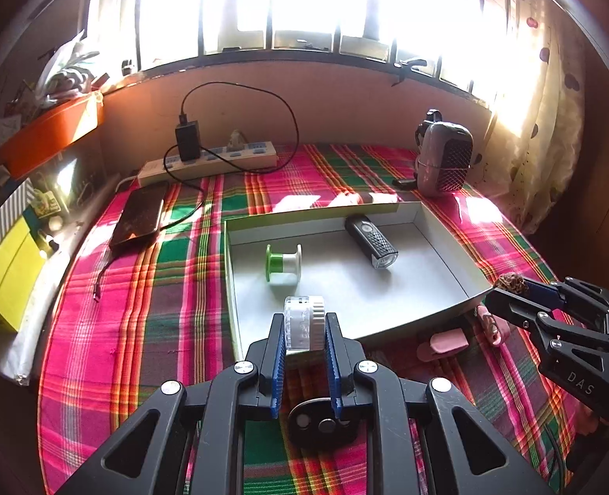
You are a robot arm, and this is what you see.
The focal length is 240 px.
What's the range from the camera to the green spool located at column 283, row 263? 20.7 cm.
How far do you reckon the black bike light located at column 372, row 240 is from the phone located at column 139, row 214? 30.4 cm.
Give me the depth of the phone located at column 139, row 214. 27.8 cm.
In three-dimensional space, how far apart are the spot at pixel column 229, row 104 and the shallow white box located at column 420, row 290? 47.7 cm.
